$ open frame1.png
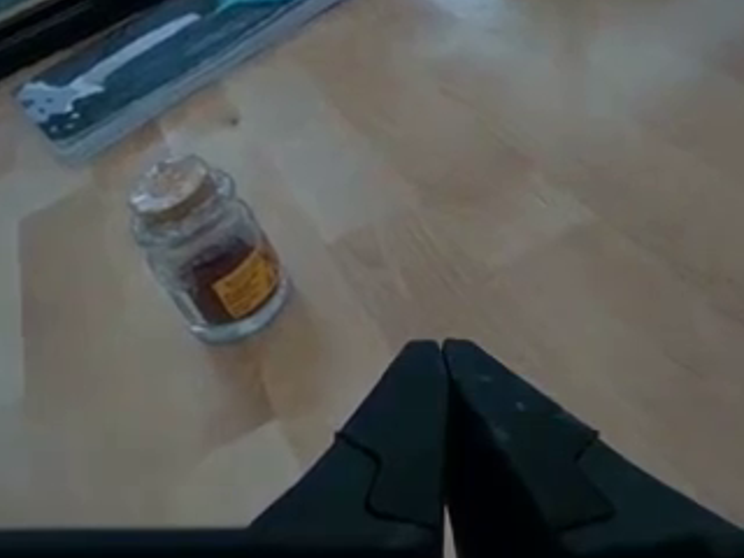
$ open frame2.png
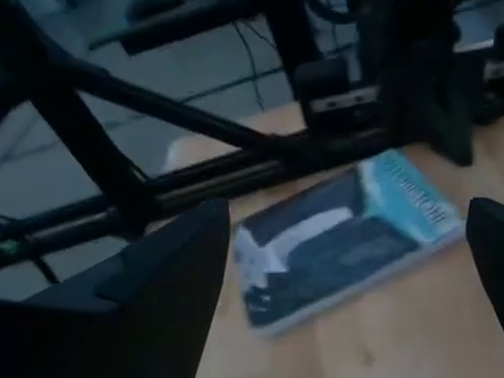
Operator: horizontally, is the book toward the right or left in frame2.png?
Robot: Right.
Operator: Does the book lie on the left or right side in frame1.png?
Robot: Left.
